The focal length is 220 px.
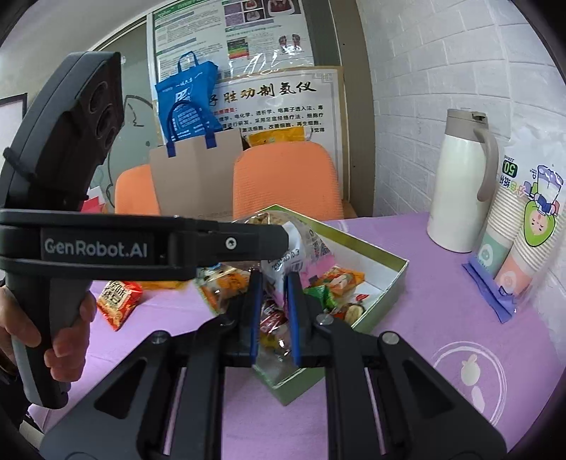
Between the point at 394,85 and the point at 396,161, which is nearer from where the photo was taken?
the point at 394,85

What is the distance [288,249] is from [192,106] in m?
0.90

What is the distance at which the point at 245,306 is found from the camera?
0.312ft

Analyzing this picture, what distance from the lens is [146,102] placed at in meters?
0.94

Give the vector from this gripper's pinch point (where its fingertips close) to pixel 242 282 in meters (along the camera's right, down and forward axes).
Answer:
(-0.037, 0.032, 0.115)

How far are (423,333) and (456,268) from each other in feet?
0.53

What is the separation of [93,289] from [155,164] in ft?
2.05

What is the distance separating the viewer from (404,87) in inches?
20.27

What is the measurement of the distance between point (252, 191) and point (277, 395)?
25.23 inches

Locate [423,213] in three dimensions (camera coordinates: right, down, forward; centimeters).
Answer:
(36.9, -2.2, 44.3)

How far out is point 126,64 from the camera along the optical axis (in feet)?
2.67

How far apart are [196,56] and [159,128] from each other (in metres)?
0.43

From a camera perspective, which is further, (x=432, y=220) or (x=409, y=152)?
(x=409, y=152)

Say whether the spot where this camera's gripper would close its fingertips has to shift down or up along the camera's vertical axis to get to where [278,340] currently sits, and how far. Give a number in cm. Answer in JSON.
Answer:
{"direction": "down", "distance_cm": 8.6}

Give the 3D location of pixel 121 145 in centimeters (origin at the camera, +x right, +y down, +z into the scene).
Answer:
(-95.6, -48.9, 106.9)

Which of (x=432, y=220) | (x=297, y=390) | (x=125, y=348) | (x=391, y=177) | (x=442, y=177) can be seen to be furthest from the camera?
(x=391, y=177)

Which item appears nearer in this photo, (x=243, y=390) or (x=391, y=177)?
(x=243, y=390)

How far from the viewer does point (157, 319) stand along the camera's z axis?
0.27 meters

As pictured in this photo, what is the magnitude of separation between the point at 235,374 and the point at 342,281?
0.17 m

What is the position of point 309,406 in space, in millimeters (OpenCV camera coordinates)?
(35, 180, 156)

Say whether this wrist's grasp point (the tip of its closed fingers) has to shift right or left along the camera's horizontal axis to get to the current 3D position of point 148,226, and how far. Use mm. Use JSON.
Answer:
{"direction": "left", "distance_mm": 32}

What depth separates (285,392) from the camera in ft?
0.46

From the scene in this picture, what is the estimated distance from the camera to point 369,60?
2.353ft

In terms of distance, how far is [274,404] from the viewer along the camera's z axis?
0.16 metres

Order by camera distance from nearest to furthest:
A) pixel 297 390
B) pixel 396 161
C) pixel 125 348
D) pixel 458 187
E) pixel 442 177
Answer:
1. pixel 297 390
2. pixel 125 348
3. pixel 458 187
4. pixel 442 177
5. pixel 396 161

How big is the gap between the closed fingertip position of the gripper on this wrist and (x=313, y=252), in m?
0.03

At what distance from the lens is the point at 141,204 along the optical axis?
899 mm
